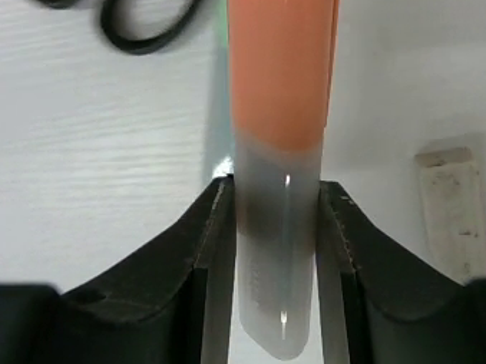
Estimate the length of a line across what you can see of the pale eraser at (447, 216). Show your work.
True size ≈ 2.0 cm
Edge pixels: (425, 220), (483, 212)
Size in the image = √((483 - 425)² + (220 - 212)²) = 59 px
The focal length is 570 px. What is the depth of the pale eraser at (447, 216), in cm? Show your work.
Distance = focal length × true size / size in the image = 570 × 2.0 / 59 = 19.3 cm
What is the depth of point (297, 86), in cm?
11.3
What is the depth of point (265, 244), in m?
0.14
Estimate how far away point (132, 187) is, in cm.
21.7
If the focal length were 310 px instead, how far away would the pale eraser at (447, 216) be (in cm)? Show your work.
Distance = focal length × true size / size in the image = 310 × 2.0 / 59 = 10.5 cm
